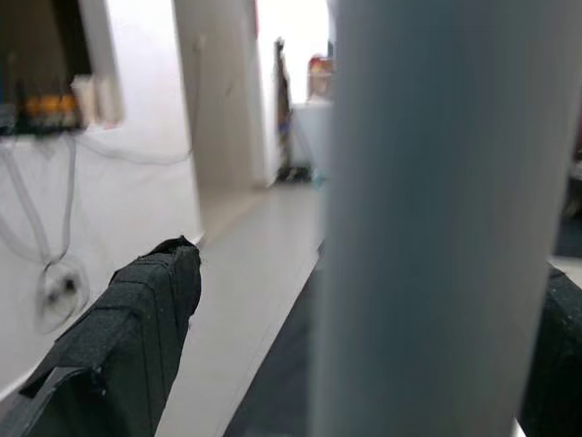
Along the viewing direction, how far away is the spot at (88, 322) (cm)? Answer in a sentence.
It's 6.7 centimetres away.
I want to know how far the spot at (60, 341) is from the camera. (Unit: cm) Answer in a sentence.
The camera is 6.5 centimetres from the spot at (60, 341).
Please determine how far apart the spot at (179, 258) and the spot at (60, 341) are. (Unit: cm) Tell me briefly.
Best guess: 3.2 centimetres.
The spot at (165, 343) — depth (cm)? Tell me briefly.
Looks like 7.4 centimetres.
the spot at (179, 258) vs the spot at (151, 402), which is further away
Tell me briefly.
The spot at (179, 258), I'd say.
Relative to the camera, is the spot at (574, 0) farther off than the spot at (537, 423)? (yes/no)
No.
